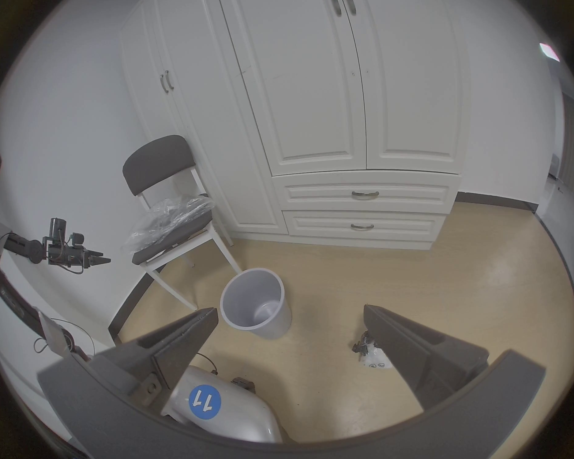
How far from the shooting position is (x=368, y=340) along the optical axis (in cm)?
40.8

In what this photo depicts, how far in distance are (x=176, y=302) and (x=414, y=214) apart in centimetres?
136.6

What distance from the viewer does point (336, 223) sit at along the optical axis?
76.1 cm

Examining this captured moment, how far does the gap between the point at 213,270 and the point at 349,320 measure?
2.730 ft

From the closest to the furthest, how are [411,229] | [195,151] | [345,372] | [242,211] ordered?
1. [345,372]
2. [411,229]
3. [195,151]
4. [242,211]

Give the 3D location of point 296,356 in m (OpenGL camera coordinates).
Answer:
(0.036, -0.480, -0.503)

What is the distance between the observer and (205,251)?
3.684 ft

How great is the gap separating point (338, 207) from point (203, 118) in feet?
2.420

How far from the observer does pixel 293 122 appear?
51.3cm

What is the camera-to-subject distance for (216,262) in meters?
1.005

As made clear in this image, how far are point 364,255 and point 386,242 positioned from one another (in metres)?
0.137

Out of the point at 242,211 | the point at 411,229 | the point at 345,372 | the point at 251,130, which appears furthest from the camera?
the point at 242,211

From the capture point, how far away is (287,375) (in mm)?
452

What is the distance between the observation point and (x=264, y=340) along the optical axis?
57.4cm

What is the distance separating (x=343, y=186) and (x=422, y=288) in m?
0.585

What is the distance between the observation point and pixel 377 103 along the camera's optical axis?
383 mm

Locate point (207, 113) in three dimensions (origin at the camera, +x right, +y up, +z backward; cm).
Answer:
(-35.2, 51.3, -55.7)

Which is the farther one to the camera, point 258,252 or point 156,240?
point 258,252

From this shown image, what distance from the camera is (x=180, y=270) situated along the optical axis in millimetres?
1017

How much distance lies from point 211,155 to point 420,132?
2.935ft

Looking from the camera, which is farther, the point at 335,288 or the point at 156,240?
the point at 335,288

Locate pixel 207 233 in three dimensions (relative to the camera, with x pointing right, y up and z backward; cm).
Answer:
(-31.5, -1.7, -59.1)

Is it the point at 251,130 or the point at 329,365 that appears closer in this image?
the point at 329,365
